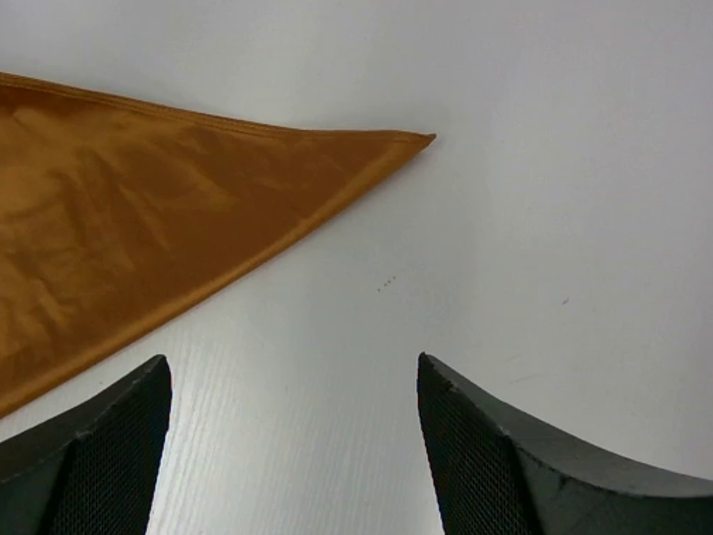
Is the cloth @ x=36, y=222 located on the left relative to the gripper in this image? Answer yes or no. yes
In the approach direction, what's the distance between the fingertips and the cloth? about 211 mm
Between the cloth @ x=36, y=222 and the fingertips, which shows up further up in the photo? the cloth @ x=36, y=222
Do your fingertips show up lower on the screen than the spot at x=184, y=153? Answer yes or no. yes
